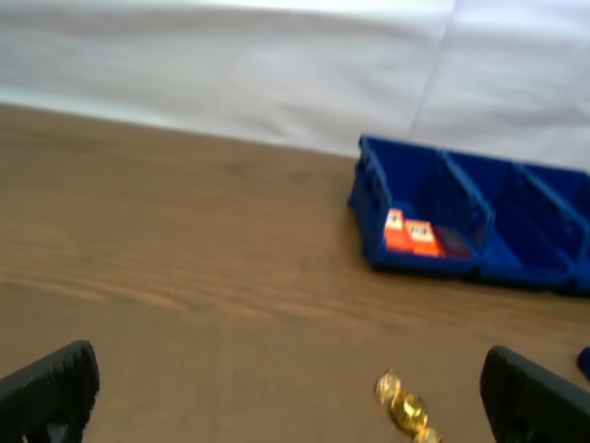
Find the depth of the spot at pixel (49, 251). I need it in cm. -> 33.5cm
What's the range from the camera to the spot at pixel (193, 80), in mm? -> 548mm
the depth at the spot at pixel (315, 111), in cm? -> 57.2cm
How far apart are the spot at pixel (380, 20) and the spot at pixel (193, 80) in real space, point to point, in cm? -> 25.9cm
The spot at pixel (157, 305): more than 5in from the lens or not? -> yes
